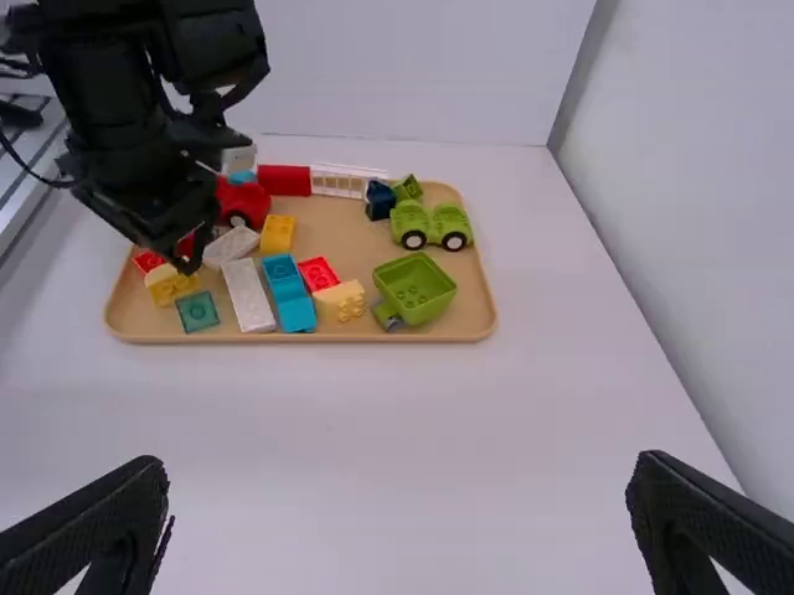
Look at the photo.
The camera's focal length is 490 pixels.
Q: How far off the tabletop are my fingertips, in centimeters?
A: 28.3 cm
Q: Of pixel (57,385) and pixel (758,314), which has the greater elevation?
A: Pixel (758,314)
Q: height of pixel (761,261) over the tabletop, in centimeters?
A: 12.5 cm
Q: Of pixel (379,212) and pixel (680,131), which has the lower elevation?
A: Pixel (379,212)
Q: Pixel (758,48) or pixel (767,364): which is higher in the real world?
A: Pixel (758,48)
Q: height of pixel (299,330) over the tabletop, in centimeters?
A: 1.6 cm
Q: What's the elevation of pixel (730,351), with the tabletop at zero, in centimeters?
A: 4.7 cm
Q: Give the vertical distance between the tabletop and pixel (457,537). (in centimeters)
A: 0.0 cm
